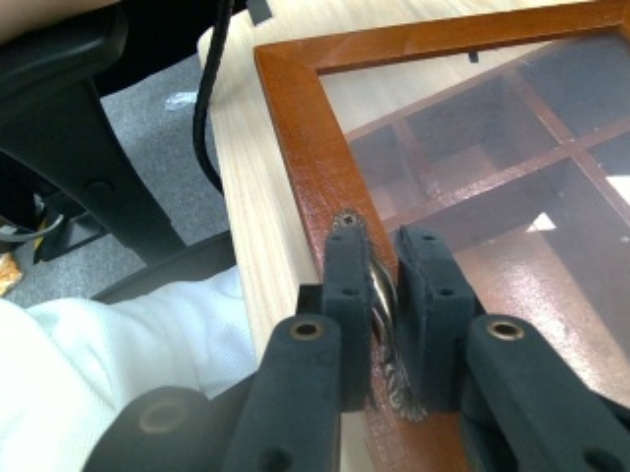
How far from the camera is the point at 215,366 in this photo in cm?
33.3

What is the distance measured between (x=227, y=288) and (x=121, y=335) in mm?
88

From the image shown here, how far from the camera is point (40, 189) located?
1575 millimetres

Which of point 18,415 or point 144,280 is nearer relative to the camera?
point 18,415

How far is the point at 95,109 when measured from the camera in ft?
1.28

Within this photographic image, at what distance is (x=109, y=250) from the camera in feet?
4.87

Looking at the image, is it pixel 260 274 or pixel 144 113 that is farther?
pixel 144 113

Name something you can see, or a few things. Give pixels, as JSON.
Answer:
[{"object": "small metal clasp", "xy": [380, 295]}]

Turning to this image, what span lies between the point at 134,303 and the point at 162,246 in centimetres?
18.9

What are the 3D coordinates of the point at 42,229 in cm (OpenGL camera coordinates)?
(-98.2, 2.5, -159.6)

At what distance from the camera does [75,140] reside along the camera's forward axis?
40.2 cm

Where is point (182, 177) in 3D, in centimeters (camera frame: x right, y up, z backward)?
(-45.5, 20.0, -150.3)

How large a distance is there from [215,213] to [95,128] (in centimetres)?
97.2

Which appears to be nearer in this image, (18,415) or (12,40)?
(18,415)

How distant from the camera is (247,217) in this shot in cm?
31.3

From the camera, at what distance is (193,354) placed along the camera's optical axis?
0.34 metres

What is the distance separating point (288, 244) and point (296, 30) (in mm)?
229

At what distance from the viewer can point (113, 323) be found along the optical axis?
33.0cm
